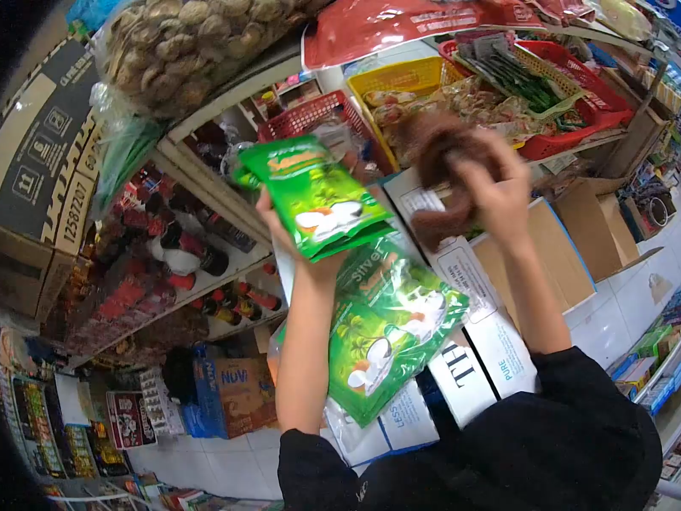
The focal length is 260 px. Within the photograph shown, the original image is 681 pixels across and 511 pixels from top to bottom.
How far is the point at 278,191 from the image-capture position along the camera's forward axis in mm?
237

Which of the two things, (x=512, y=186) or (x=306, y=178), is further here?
(x=306, y=178)

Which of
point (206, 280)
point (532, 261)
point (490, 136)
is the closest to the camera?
point (490, 136)

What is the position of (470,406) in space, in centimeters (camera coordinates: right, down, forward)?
(16.2, 19.7, 26.9)

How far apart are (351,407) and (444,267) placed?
0.222 m

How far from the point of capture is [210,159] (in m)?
0.558

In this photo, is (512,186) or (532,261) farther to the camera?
(532,261)

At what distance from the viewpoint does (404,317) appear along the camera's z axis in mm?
313

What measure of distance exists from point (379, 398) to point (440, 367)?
0.092 meters

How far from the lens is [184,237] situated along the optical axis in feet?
1.725

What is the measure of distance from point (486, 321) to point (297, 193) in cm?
28.1

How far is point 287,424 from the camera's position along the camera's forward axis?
26.9 cm

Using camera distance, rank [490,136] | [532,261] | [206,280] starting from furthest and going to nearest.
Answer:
[206,280], [532,261], [490,136]

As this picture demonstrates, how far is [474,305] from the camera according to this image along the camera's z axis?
0.313 m

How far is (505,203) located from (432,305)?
0.539 ft

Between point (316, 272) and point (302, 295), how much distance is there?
30 mm

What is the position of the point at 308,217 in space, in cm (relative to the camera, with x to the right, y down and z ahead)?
(-2.9, -3.4, 23.1)

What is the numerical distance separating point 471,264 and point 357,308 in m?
0.169

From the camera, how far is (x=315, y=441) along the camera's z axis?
0.255 metres

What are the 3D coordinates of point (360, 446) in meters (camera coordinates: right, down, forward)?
(0.018, 0.256, 0.285)

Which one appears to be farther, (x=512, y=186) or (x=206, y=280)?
(x=206, y=280)

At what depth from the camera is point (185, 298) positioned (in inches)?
24.90

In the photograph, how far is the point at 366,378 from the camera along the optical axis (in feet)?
0.919
